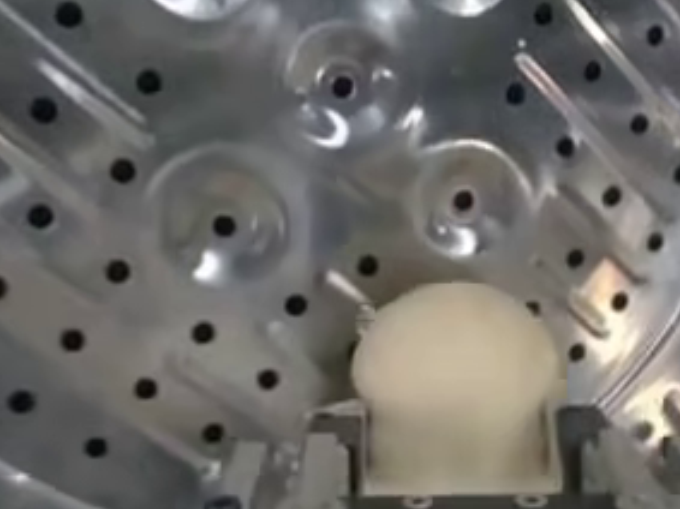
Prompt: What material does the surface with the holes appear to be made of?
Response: The surface appears to be made of shiny metal.

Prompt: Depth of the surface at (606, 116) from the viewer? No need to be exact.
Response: 0.24m

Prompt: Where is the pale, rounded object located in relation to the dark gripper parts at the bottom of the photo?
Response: Between them

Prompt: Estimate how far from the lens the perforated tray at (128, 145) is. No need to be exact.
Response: 0.22m

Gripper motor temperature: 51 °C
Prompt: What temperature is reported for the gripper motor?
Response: The reported gripper motor temperature is 51 °C.

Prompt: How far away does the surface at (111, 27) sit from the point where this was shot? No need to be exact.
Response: 0.21m

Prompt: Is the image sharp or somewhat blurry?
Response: Somewhat blurry

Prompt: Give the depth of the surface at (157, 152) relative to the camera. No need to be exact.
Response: 0.22m

